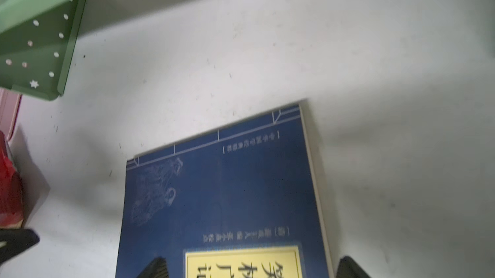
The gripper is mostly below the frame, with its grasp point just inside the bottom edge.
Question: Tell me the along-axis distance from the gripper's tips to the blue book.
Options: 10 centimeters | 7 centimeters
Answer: 7 centimeters

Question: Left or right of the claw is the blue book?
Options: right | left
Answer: left

